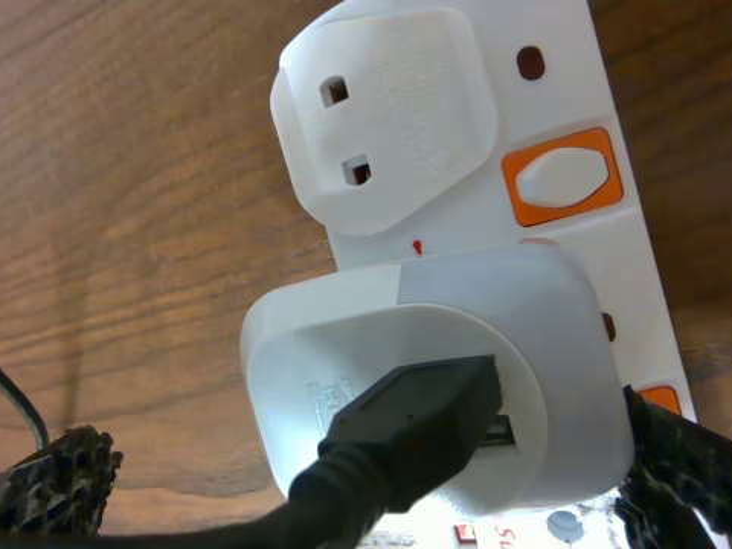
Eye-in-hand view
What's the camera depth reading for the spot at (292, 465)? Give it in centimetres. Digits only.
9.3
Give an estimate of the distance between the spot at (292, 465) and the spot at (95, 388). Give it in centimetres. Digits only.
14.0
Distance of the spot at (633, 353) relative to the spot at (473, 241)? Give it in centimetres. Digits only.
4.0
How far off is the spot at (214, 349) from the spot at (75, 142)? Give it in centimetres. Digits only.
9.5
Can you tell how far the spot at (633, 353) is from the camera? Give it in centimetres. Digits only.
10.5
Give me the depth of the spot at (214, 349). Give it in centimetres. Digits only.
17.1
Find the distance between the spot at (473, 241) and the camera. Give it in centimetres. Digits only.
10.7
